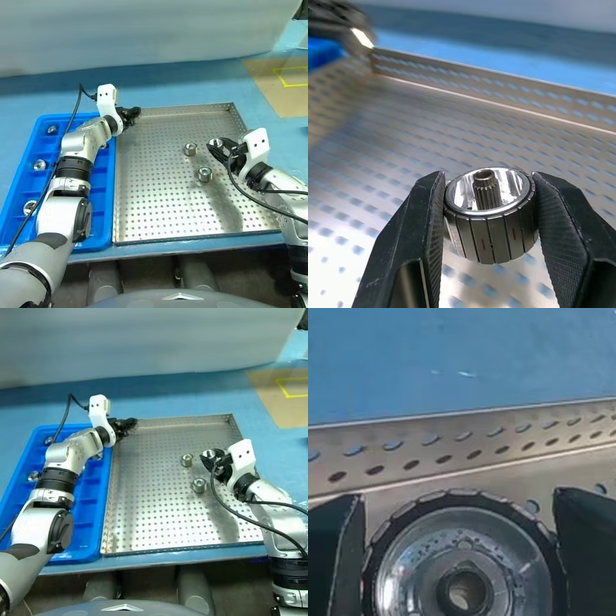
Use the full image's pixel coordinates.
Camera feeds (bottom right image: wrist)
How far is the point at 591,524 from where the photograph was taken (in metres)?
0.09

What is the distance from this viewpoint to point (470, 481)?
22.2cm

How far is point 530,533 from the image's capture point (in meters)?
0.10

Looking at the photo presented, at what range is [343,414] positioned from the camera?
21.0cm

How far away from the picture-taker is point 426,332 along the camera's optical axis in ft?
0.86

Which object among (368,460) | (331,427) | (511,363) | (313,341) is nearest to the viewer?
(331,427)

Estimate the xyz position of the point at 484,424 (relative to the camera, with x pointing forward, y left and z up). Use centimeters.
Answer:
(20.4, -0.7, 1.3)

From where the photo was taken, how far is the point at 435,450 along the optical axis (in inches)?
7.90

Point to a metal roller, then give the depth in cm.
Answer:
(464,598), 10.0 cm

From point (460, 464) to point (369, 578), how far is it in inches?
4.84

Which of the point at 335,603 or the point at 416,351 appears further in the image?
the point at 416,351

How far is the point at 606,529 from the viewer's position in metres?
0.09

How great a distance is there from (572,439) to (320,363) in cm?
11.2

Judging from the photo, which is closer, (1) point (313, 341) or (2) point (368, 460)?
(2) point (368, 460)

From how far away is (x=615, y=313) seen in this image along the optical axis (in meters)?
0.37

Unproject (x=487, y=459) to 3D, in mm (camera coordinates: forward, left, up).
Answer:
(228, -9, 1)

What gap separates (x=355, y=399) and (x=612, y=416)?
0.369ft
